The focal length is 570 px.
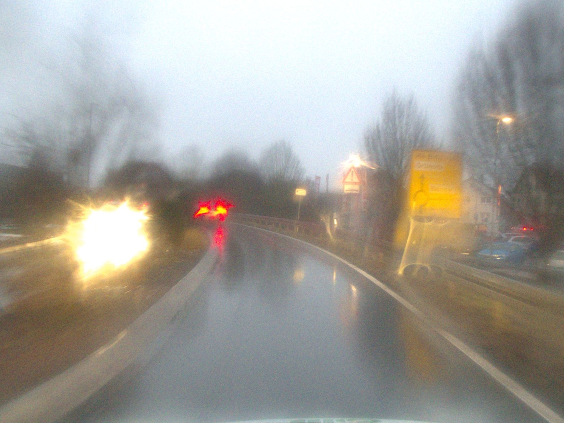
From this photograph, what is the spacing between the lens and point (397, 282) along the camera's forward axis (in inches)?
481

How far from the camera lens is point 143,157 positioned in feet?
25.0

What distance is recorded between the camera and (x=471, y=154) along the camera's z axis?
15.0 meters

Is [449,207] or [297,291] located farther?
[297,291]

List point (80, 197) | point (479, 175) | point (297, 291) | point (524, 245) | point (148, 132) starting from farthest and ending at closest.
point (297, 291)
point (479, 175)
point (524, 245)
point (148, 132)
point (80, 197)

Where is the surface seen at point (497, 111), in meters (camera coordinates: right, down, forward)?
(4.86, -2.14, 12.60)

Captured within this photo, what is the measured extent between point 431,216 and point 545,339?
8411mm

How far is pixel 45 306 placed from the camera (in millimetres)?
7153

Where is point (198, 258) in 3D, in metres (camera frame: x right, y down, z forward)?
(-2.27, 1.21, 15.57)

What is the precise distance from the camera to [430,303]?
940cm

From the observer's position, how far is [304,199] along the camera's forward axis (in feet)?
108

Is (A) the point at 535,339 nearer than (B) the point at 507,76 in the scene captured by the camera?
Yes

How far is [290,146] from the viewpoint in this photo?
50.1 meters

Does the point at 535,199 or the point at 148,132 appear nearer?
the point at 148,132

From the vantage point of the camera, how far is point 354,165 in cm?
2211

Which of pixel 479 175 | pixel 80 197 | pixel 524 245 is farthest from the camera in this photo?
pixel 479 175

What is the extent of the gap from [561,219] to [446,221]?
9.73ft

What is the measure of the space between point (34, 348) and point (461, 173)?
40.1 feet

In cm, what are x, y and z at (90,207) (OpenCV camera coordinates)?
(-245, -5, 740)

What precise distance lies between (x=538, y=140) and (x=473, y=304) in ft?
16.1

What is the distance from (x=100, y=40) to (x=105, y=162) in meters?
1.41

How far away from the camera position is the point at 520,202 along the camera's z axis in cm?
1365

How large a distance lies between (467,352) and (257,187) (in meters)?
43.5
